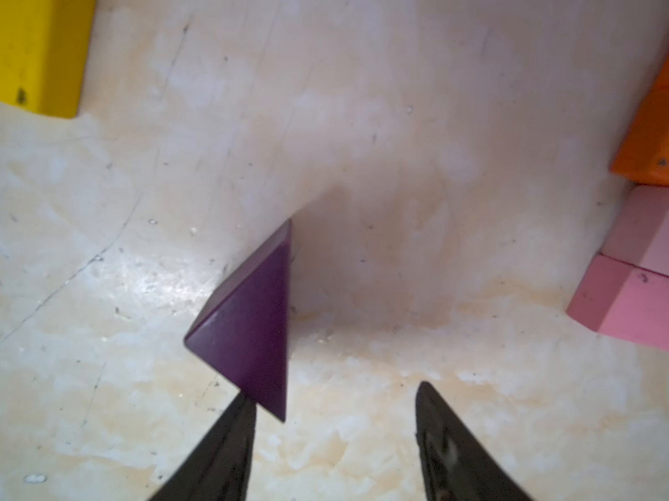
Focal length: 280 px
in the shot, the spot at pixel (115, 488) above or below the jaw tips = below
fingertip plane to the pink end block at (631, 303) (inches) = 1.3
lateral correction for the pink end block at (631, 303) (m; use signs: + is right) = 0.126
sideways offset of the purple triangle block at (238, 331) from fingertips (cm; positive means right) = -2.7
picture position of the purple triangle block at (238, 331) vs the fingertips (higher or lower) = higher
